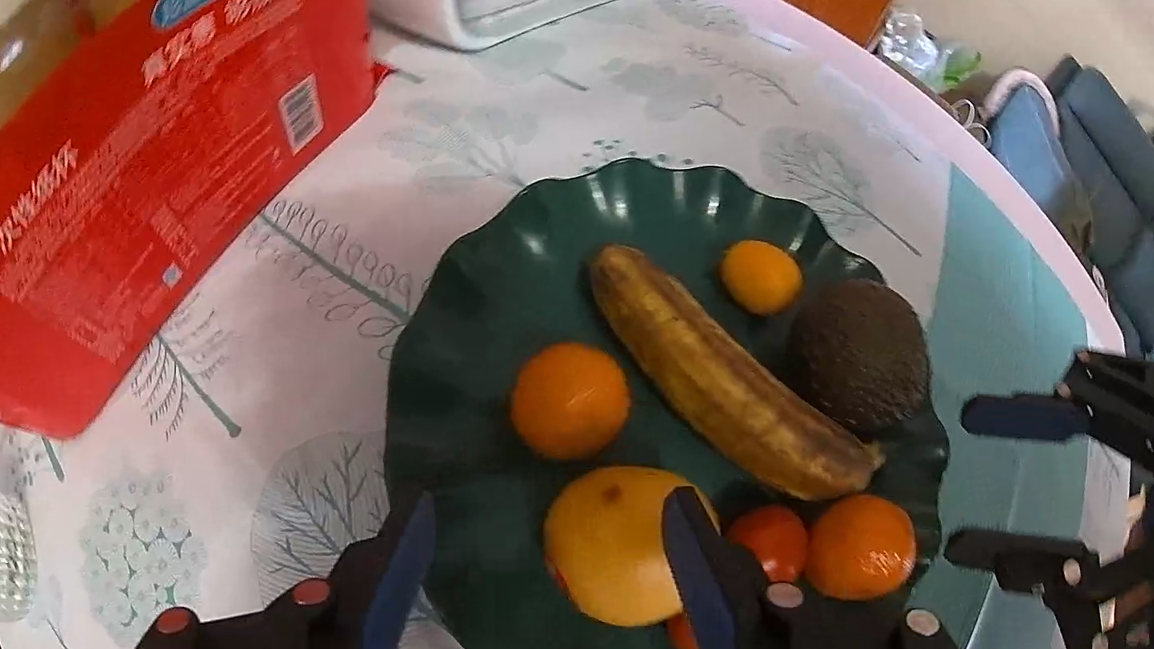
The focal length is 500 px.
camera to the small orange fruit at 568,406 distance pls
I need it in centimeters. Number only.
15
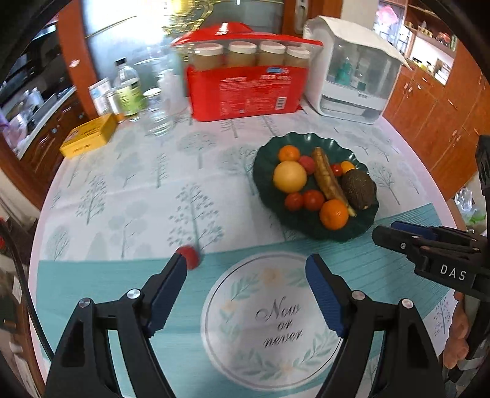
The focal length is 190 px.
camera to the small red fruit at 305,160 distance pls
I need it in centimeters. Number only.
30
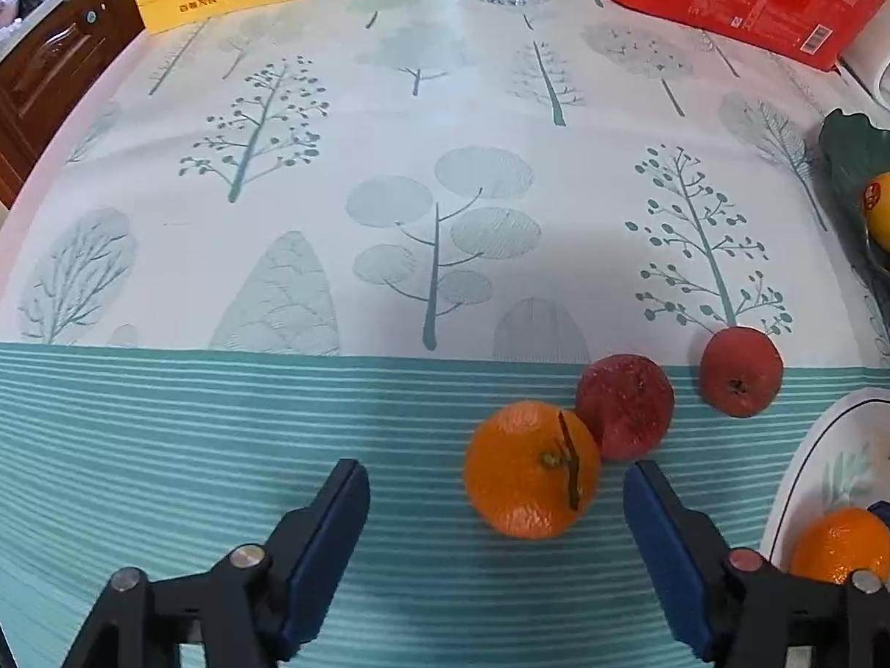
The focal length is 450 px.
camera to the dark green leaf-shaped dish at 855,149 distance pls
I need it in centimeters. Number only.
23
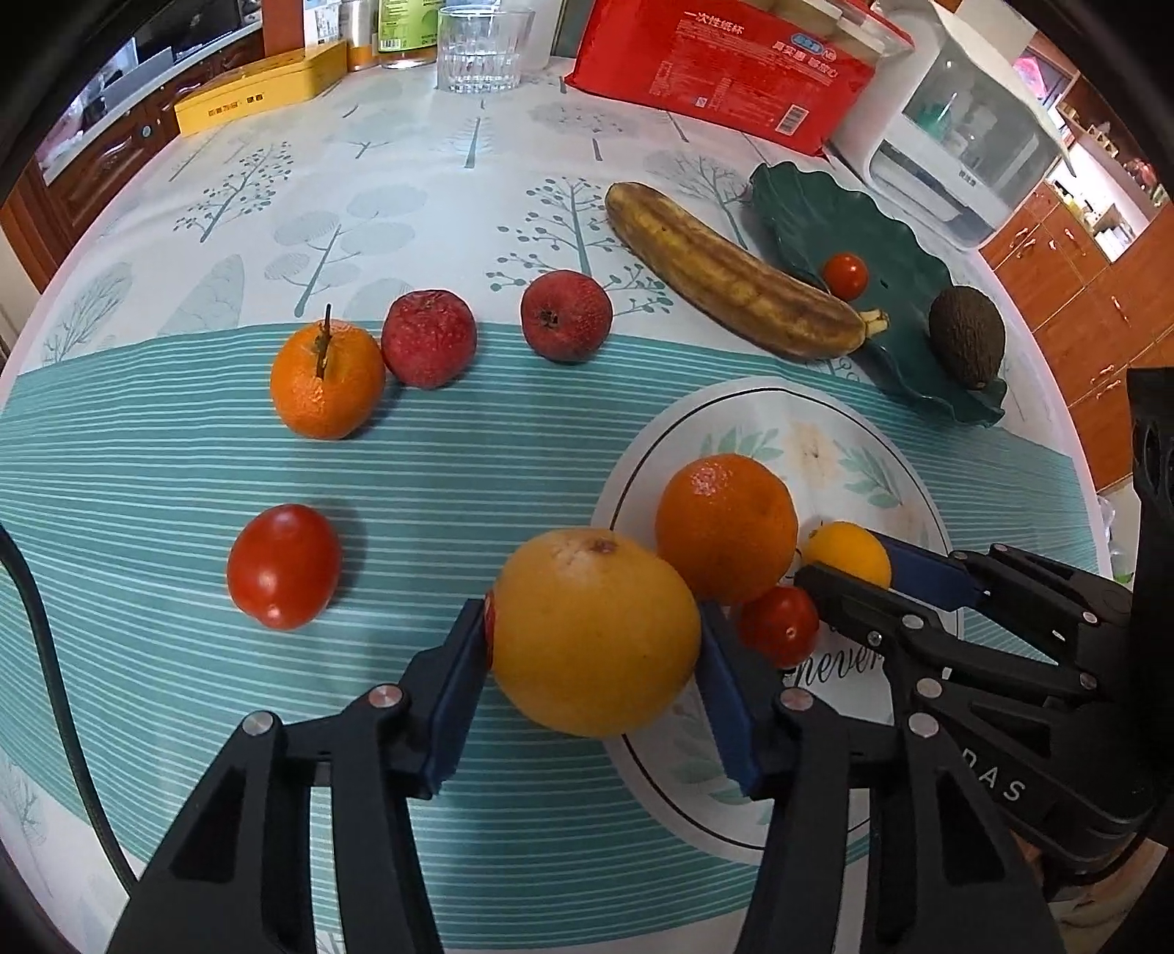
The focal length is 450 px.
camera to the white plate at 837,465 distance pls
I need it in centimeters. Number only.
18
